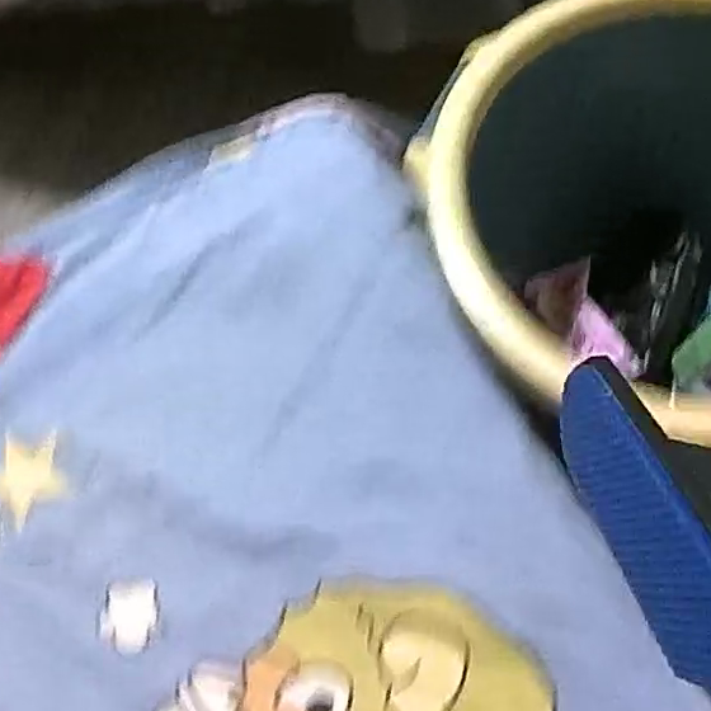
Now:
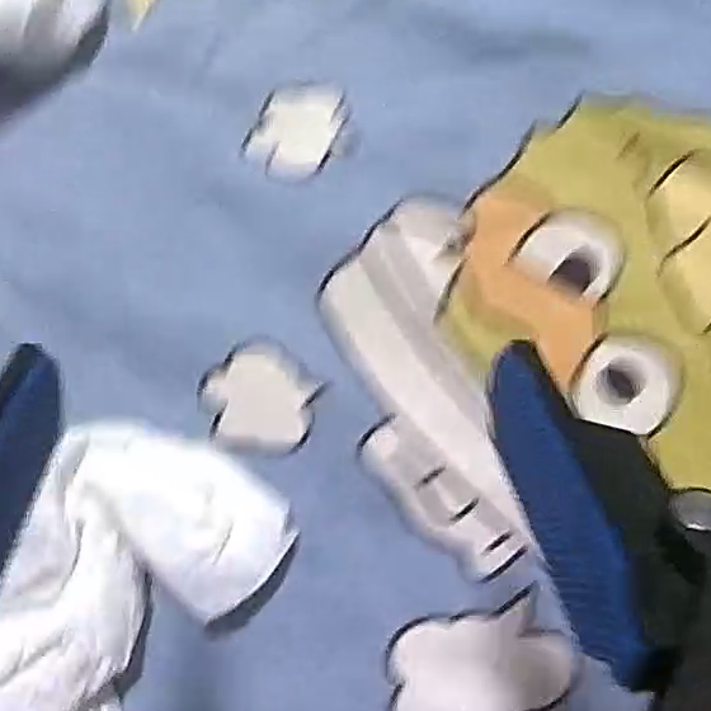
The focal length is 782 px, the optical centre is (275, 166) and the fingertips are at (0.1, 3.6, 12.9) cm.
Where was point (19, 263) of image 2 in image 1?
out of view
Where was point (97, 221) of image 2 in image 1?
[9, 675]
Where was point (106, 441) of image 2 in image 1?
out of view
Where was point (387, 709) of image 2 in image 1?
out of view
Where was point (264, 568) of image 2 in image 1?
out of view
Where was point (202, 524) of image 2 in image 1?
out of view
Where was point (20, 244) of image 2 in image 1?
out of view
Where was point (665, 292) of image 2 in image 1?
out of view
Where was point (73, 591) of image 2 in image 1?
out of view
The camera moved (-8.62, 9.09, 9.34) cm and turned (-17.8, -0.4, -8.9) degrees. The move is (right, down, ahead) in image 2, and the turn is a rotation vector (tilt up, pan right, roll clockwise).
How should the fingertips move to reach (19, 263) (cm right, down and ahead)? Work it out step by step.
Match in image 1: out of view, so can't triangulate
Estimated depth ~ 23.2 cm
Right of the camera ~ -7.9 cm
Down from the camera ~ 3.0 cm
Offset = (right, down, depth) - fingertips = (-7.9, 3.0, 23.2) - (0.1, 3.6, 12.9) = (-8.0, -0.6, 10.3) cm
If I closed now, would that point be between the fingertips? no
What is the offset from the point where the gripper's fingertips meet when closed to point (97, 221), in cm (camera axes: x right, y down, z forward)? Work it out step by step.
Match in image 1: (9, 675)
Lens distortion: too large to triangulate
Estimated depth ~ 23.3 cm
Right of the camera = (x - centre x) * depth / focal length = (97 - 275) * 23.3 / 782 = -5.3 cm
Down from the camera = (y - centre y) * depth / focal length = (221 - 166) * 23.3 / 782 = 1.6 cm
Offset = (right, down, depth) - fingertips = (-5.3, 1.6, 23.3) - (0.1, 3.6, 12.9) = (-5.4, -2.0, 10.4) cm
If I closed now, would that point be between the fingertips? no
